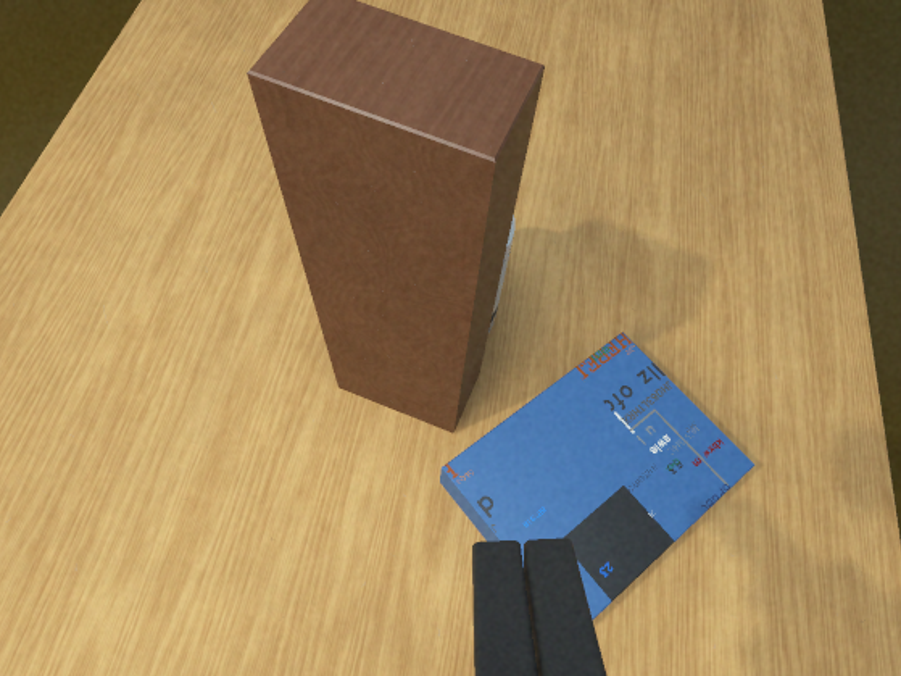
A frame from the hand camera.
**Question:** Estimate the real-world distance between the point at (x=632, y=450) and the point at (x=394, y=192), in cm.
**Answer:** 22.8

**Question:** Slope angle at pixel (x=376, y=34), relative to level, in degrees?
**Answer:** 0

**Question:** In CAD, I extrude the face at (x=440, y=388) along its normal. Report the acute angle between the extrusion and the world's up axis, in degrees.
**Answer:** 90

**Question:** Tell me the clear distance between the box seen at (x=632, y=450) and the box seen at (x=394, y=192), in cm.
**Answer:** 2.0

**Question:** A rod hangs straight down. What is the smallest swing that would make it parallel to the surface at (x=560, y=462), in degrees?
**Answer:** 90

